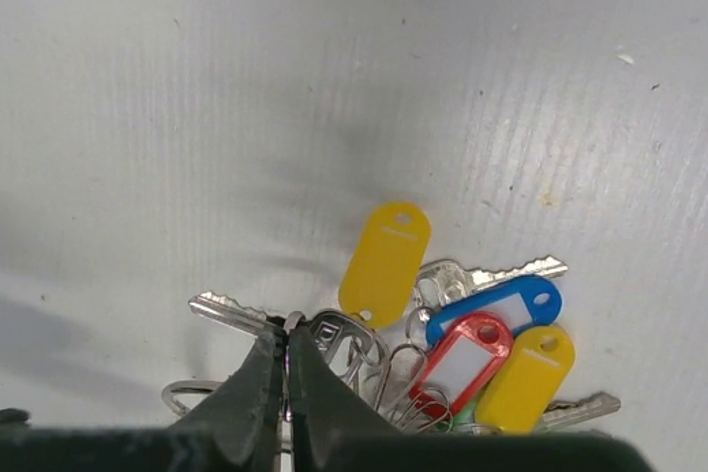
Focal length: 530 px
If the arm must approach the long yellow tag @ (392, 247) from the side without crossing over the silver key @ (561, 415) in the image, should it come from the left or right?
Left.
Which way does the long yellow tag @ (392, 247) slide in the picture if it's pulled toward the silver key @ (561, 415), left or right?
Right.
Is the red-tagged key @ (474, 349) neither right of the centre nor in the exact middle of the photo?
No.
